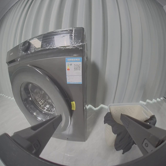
more distant: the label at (73, 70) or the round door at (38, 101): round door
the yellow sticker at (73, 105) z-depth (mm): 307
the label at (73, 70) major axis length (mm): 109
